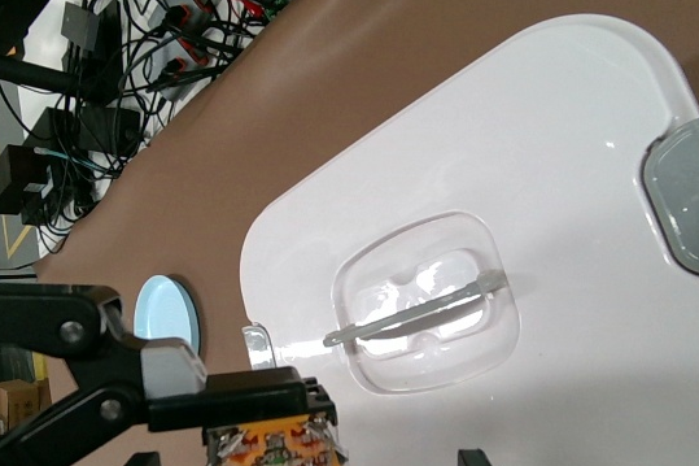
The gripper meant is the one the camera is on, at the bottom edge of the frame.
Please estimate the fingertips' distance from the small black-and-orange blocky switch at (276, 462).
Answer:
About 4.2 centimetres.
